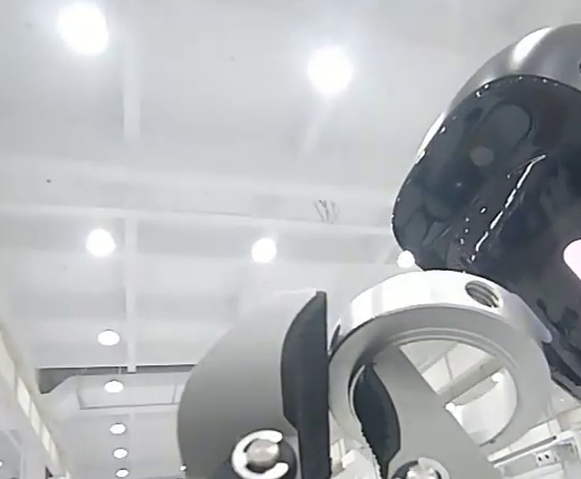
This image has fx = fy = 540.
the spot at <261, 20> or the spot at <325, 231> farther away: the spot at <325, 231>
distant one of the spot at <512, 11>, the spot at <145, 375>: the spot at <145, 375>
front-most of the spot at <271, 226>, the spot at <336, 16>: the spot at <336, 16>
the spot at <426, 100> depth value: 5.48 m
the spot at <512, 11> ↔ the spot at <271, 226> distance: 3.25 m
